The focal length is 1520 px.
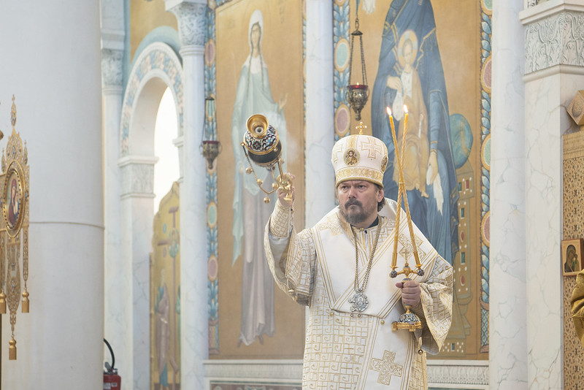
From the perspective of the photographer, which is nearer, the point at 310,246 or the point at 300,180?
the point at 310,246

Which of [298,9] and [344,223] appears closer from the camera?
[344,223]

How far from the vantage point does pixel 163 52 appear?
74.3ft

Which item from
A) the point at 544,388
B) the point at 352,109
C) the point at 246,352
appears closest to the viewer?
the point at 544,388

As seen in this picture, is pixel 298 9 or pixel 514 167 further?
pixel 298 9

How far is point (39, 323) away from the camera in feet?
37.0

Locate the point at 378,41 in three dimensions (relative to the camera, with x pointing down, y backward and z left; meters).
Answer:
(-1.52, -15.08, -0.86)

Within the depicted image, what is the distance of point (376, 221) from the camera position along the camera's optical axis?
7623mm

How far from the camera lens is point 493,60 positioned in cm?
1203

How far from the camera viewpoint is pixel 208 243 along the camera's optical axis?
20619 millimetres

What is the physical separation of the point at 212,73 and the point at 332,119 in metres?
4.81

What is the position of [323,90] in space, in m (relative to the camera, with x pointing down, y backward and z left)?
(-1.10, -16.10, -0.33)

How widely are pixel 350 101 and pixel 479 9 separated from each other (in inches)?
87.1

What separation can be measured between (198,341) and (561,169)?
9958 mm

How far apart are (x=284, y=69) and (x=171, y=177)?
8343 mm

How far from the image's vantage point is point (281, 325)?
702 inches

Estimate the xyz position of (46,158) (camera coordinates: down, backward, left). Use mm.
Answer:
(-272, -11452, 1851)

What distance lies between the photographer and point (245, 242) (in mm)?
19267

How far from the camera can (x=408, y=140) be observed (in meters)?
14.3

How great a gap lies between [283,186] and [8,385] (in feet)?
18.0

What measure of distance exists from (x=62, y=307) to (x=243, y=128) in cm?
824

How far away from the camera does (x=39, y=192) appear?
11.4 meters

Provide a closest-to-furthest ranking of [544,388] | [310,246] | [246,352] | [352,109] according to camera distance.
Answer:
1. [310,246]
2. [544,388]
3. [352,109]
4. [246,352]
